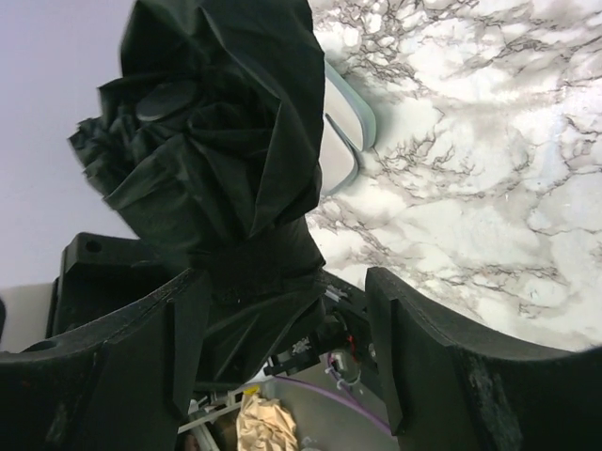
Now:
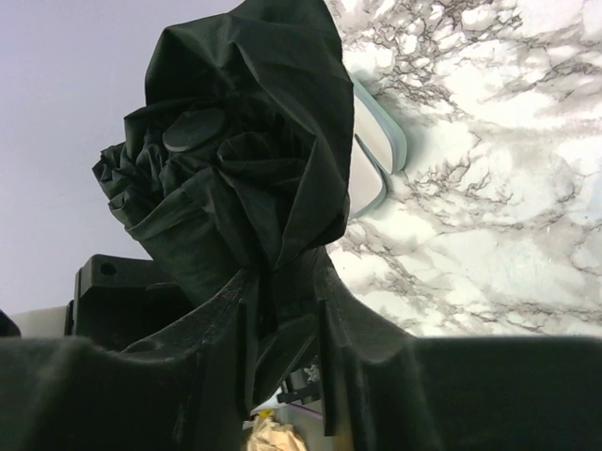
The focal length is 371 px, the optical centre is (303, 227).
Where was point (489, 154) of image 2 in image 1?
[452, 128]
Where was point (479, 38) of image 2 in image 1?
[439, 17]
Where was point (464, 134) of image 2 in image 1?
[429, 110]
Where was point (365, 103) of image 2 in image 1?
[334, 83]
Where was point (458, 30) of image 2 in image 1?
[420, 9]
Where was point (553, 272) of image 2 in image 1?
[512, 236]
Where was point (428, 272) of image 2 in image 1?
[400, 243]
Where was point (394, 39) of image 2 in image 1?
[360, 19]
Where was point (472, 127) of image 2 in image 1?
[436, 103]
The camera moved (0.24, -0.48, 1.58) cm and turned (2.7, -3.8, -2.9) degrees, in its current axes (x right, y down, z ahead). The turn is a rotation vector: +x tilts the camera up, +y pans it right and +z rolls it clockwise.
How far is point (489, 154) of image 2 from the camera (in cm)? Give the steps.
Same point in image 1: (452, 128)
Lens distortion: small
With the camera's turn undone = (452, 128) rotated by (-2.7, 3.8, 2.9) degrees = (484, 152)
Disparity in x = 484 - 489 = -5 px, too small to triangulate
Depth ≈ 36.2 cm
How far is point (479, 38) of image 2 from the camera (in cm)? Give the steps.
Same point in image 1: (439, 17)
Lens distortion: small
With the camera's turn undone = (439, 17) rotated by (-2.7, 3.8, 2.9) degrees = (474, 42)
Disparity in x = 474 - 479 = -5 px, too small to triangulate
Depth ≈ 35.8 cm
